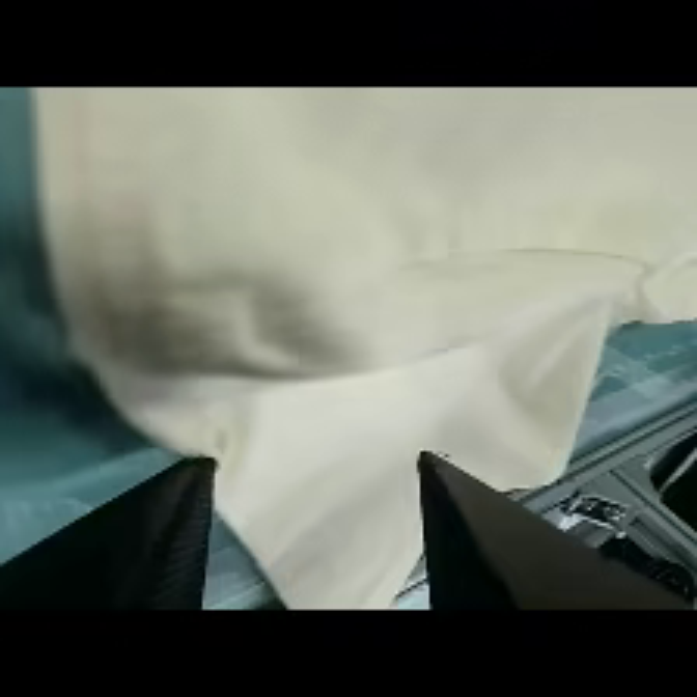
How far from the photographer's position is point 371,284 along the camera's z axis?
0.584 ft

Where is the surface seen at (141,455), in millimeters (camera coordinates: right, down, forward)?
(-41, 21, 167)

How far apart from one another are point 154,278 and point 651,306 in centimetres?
23.0

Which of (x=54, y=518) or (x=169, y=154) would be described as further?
(x=54, y=518)

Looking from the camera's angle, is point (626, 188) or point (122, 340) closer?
point (122, 340)

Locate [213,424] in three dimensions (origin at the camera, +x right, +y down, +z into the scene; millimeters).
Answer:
(-26, 15, 175)

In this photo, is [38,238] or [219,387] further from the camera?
[219,387]

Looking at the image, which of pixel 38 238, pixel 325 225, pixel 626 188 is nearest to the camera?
pixel 38 238

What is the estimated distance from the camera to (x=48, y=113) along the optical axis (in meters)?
0.11

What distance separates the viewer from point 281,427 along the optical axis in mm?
194

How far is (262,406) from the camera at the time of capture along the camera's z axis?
0.600 ft

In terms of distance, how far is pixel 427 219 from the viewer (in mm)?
176

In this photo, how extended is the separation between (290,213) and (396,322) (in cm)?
5.6

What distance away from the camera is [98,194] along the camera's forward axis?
12.0cm

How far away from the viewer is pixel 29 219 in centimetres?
11.5

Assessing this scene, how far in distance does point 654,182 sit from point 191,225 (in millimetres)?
164

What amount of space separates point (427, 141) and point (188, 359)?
0.224 feet

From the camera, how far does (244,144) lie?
0.13 meters

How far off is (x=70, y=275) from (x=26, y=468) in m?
0.04

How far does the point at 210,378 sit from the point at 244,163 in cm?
5.1

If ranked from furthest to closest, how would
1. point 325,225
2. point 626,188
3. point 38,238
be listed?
point 626,188 > point 325,225 > point 38,238

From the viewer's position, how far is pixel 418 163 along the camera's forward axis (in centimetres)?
16.1

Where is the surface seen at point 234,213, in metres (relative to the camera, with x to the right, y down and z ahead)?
(-0.017, -0.027, 0.139)
